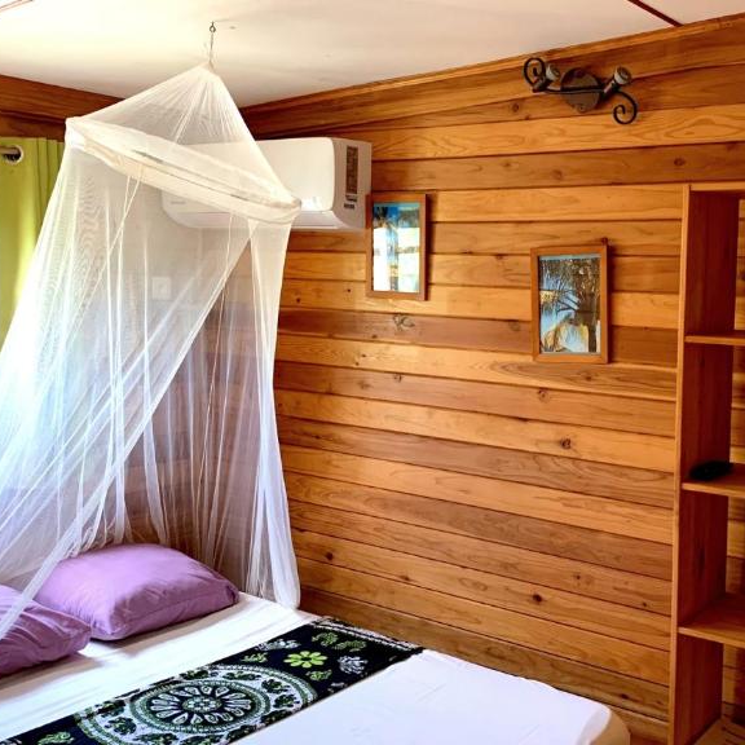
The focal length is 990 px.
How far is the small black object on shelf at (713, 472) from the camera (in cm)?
254.3
